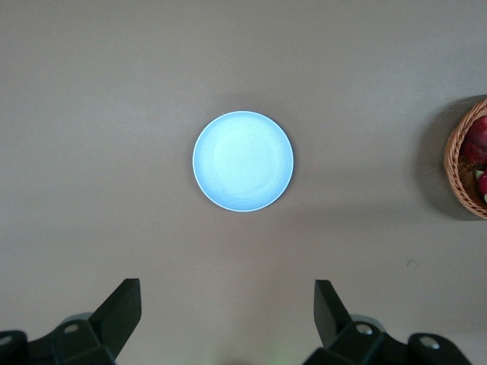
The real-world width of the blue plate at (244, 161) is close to 7.9 inches.
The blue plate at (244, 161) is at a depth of 23.6 inches.
